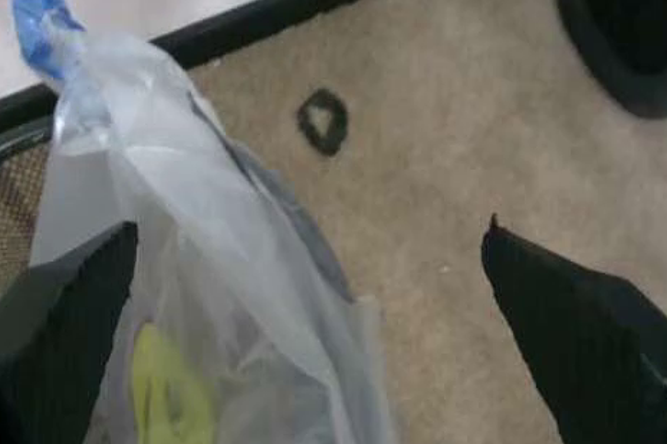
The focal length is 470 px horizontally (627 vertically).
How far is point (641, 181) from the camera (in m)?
0.595
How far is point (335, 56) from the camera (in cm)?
59.3
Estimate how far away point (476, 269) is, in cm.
52.5
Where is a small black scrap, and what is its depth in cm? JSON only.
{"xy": [327, 141], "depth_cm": 54.6}
